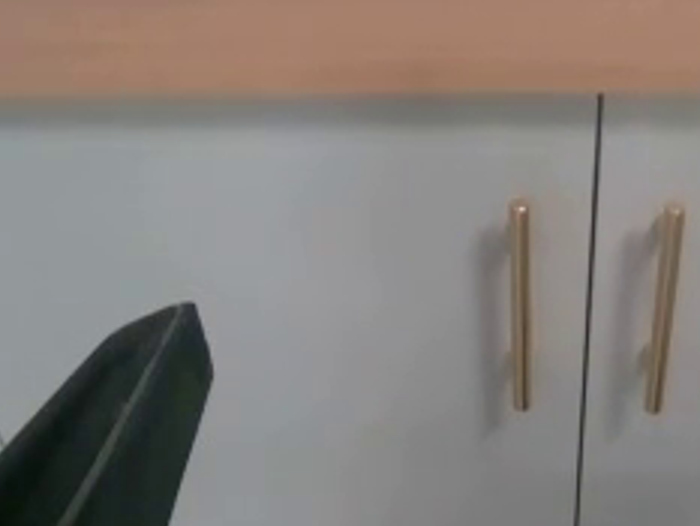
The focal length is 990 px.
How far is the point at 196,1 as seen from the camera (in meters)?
0.563

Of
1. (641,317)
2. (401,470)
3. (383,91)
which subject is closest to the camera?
(383,91)

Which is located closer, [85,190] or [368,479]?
[85,190]

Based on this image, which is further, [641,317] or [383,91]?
[641,317]

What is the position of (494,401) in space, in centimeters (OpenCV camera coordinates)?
(9.2, 8.8, 60.5)

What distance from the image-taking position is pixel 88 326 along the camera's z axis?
0.612 m

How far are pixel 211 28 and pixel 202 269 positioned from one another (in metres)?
0.133

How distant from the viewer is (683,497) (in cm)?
63.8

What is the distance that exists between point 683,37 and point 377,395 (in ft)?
0.935

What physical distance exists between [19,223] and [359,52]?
223mm

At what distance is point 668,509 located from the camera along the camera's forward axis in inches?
25.46

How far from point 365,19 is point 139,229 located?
170 millimetres

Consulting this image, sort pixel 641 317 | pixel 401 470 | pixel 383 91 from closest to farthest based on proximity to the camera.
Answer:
pixel 383 91 < pixel 641 317 < pixel 401 470

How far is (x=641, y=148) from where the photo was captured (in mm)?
484

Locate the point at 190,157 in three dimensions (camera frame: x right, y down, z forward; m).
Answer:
(-0.081, -0.053, 0.531)

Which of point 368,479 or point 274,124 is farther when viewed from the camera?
point 368,479

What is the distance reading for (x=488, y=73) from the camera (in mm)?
467

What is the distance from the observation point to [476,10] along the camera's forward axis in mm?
523

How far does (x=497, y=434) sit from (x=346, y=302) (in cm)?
14.1

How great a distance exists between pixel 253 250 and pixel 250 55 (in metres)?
0.115

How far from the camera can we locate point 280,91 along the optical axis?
1.600 ft

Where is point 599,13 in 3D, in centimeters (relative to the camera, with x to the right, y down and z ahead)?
(13.1, -13.0, 50.7)

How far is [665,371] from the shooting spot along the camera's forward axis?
1.873 feet
